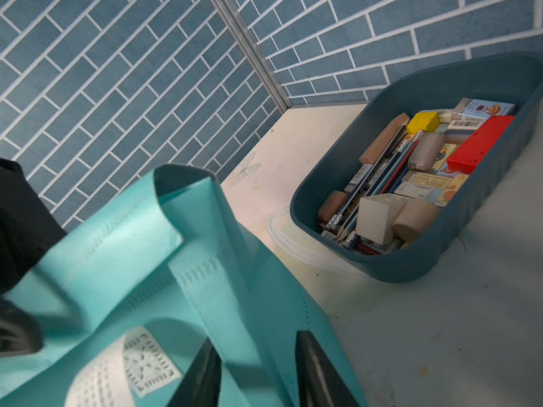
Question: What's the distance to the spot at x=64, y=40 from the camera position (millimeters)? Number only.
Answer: 496

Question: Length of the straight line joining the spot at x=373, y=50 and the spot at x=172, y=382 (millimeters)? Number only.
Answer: 505

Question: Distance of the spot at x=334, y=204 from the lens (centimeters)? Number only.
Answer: 31.5

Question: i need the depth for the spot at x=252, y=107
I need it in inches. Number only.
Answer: 29.3

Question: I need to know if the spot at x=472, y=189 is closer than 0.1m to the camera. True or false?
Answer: false

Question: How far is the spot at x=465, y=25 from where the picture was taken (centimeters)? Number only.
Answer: 30.9

